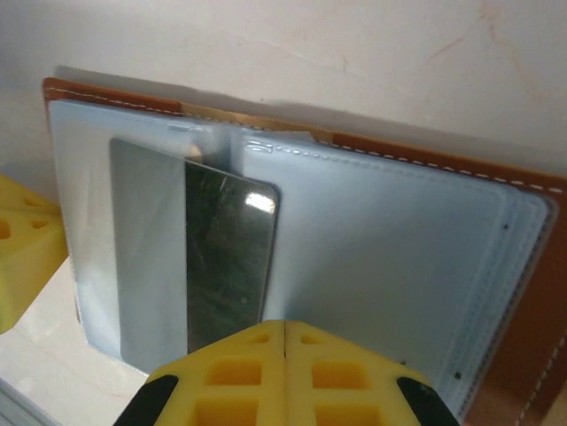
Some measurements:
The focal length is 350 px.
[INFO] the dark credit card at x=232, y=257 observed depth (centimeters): 9
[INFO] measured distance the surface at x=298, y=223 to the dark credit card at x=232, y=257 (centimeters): 2
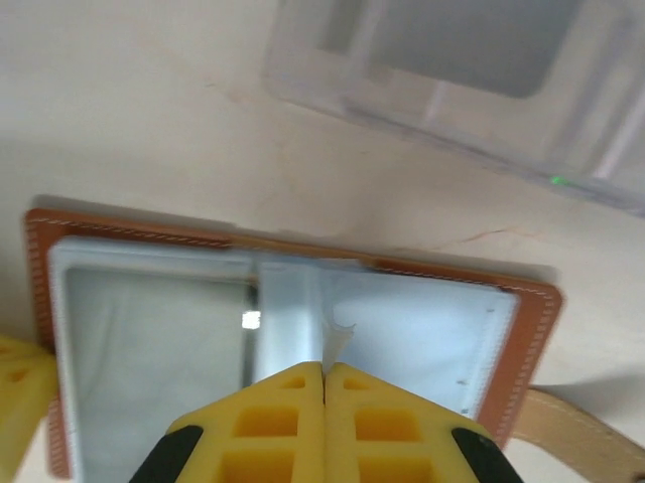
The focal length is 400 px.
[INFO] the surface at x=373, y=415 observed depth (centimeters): 7
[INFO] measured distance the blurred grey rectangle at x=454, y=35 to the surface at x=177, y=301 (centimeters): 10
